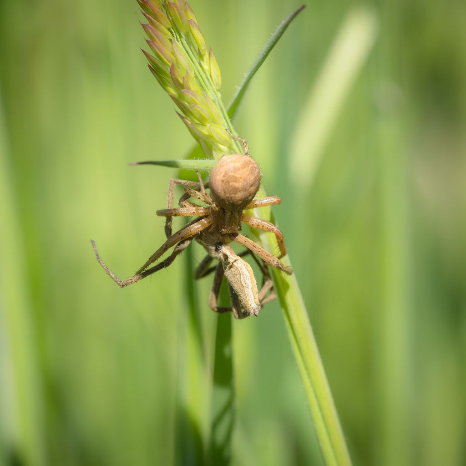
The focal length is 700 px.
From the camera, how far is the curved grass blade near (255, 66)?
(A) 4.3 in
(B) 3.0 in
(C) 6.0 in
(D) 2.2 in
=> (B) 3.0 in
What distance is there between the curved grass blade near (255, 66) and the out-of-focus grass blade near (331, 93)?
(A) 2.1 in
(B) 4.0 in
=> (A) 2.1 in
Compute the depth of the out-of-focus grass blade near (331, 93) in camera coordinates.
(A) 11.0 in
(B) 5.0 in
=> (B) 5.0 in
